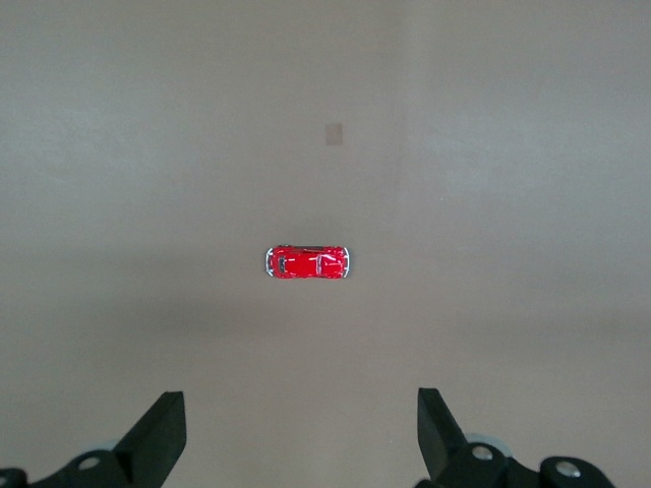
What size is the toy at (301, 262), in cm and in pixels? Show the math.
Real size ≈ 11.9 cm
Opposite edges: (265, 262), (349, 262)
Size in pixels = 349 - 265 = 84 px
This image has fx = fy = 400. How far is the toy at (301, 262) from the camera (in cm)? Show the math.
Depth = focal length * real size / size in pixels = 400 * 11.9 / 84 = 56.7 cm
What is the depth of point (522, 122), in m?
0.55
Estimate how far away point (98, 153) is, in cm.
54.5
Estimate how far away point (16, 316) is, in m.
0.57
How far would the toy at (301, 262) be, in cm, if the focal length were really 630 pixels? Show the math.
Depth = focal length * real size / size in pixels = 630 * 11.9 / 84 = 89.2 cm
